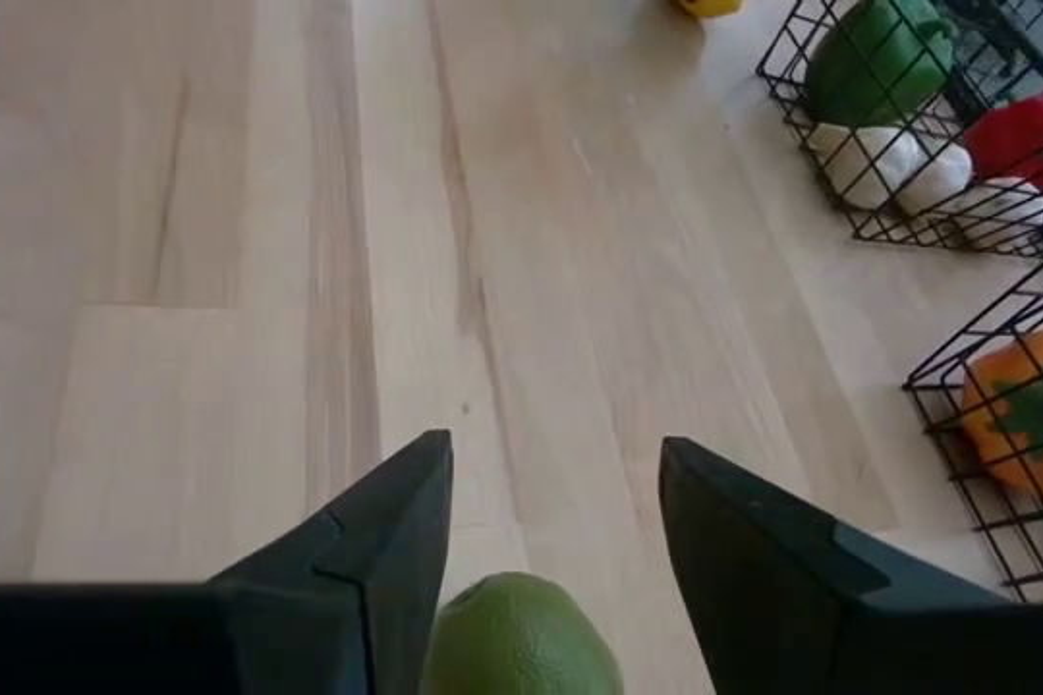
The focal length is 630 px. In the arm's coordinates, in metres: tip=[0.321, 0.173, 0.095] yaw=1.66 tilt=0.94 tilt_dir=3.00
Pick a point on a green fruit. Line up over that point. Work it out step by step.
Green fruit: pixel (520, 645)
Spot straight below the gripper: (438, 581)
Error right in the picture ≈ 0.014 m
Error up in the picture ≈ -0.021 m
Picture right, in the arm's axes = (cos(yaw), sin(yaw)) = (cos(1.66), sin(1.66)) = (-0.089, 0.996)
Picture up, in the arm's axes = (-sin(yaw), cos(yaw)) = (-0.996, -0.089)
Move = error right · picture right + error up · picture up = 0.014 · (-0.089, 0.996) + (-0.021) · (-0.996, -0.089) = (0.020, 0.016) m
New position = tip + move = (0.321, 0.173) + (0.020, 0.016) = (0.341, 0.189) m
Distance to move = √(0.020² + 0.016²) = 0.026 m
Lined up already (within 0.02 m)? 0.026 ≥ 0.02, so no
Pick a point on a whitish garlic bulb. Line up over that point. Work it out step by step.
Whitish garlic bulb: pixel (999, 213)
Spot straight below the gripper: (438, 581)
Error right in the picture ≈ 0.360 m
Error up in the picture ≈ 0.251 m
Picture right, in the arm's axes = (cos(yaw), sin(yaw)) = (cos(1.66), sin(1.66)) = (-0.089, 0.996)
Picture up, in the arm's axes = (-sin(yaw), cos(yaw)) = (-0.996, -0.089)
Move = error right · picture right + error up · picture up = 0.360 · (-0.089, 0.996) + 0.251 · (-0.996, -0.089) = (-0.282, 0.336) m
New position = tip + move = (0.321, 0.173) + (-0.282, 0.336) = (0.039, 0.509) m
Distance to move = √((-0.282)² + 0.336²) = 0.439 m
Lined up already (within 0.02 m)? 0.439 ≥ 0.02, so no
